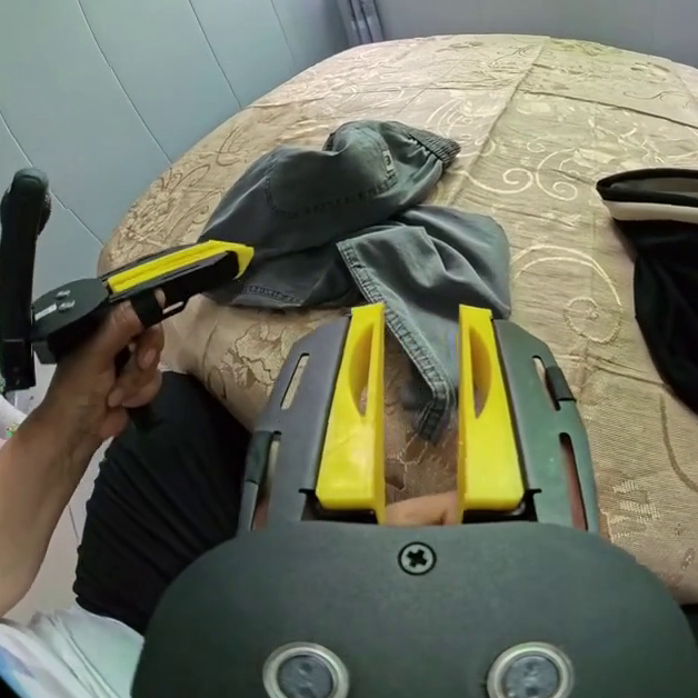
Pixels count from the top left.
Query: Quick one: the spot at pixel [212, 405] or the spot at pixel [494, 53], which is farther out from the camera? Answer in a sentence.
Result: Of the spot at pixel [494, 53] and the spot at pixel [212, 405], the more distant from the viewpoint is the spot at pixel [494, 53].
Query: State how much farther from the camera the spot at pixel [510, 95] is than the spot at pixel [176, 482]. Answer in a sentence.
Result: The front-to-back separation from the spot at pixel [176, 482] back to the spot at pixel [510, 95] is 18.4 cm.
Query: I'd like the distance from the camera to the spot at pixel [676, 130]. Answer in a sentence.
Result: The spot at pixel [676, 130] lies at roughly 34.9 cm from the camera.
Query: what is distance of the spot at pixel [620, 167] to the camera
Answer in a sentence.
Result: From the viewpoint of this photo, the spot at pixel [620, 167] is 37.7 cm away.
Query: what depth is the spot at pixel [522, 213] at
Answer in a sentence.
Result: From the lens, the spot at pixel [522, 213] is about 41.3 cm away.
